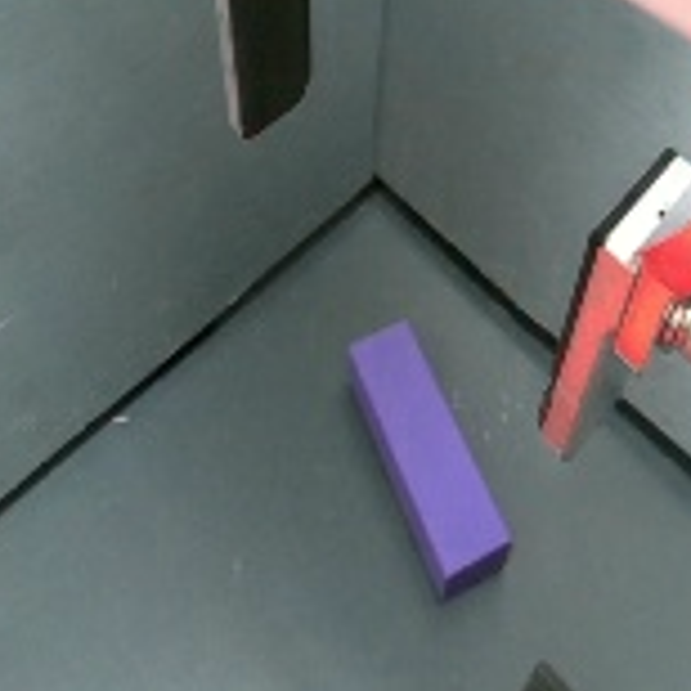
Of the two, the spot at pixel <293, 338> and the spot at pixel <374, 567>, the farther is the spot at pixel <293, 338>.
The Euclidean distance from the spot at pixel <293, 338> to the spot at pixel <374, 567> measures 10.6cm.
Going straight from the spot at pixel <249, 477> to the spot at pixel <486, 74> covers 20.5cm.
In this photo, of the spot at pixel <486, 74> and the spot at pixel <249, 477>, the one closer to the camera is the spot at pixel <249, 477>.
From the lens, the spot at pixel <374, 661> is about 28.7cm away.
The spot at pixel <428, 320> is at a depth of 37.5cm.
